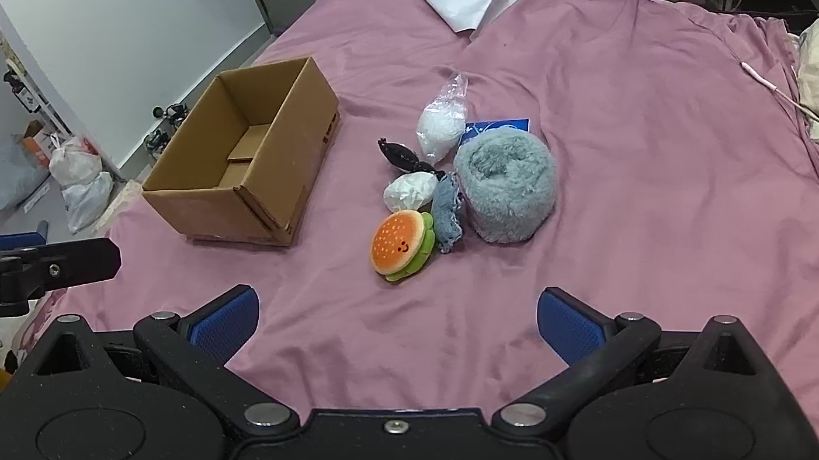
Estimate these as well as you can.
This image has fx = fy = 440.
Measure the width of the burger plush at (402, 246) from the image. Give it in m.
about 0.048 meters
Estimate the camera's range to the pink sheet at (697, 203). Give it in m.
about 0.320 meters
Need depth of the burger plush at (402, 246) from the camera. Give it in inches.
about 13.5 inches
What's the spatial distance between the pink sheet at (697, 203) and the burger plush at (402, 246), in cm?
about 26.5 centimeters
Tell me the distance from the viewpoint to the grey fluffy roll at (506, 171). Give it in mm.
about 327 millimeters
